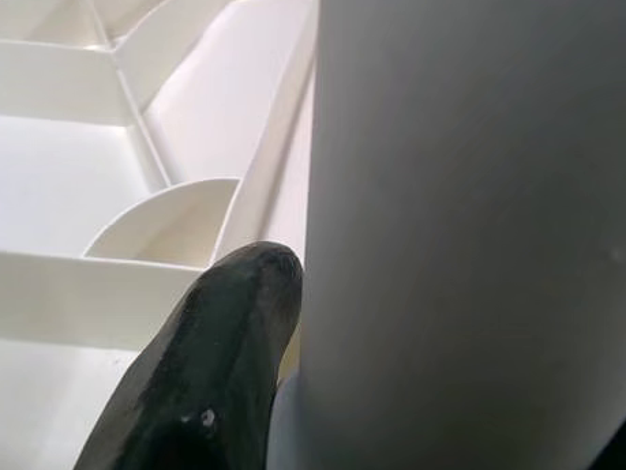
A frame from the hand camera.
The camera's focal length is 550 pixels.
**How far is the surface at (222, 324) from where the picture was taken? Measure in cm.**
6.8 cm

**So how far away from us is the surface at (190, 10) in this picture? Measure in cm.**
29.6 cm

**For the surface at (180, 126) and the surface at (227, 12), whose distance to the camera is larger?**
the surface at (227, 12)

**Distance of the surface at (3, 413) from the lens? Measure in cm.**
13.4 cm

**How far does the surface at (280, 428) lie from the point of view of this shot? Measure in cm.**
7.2 cm

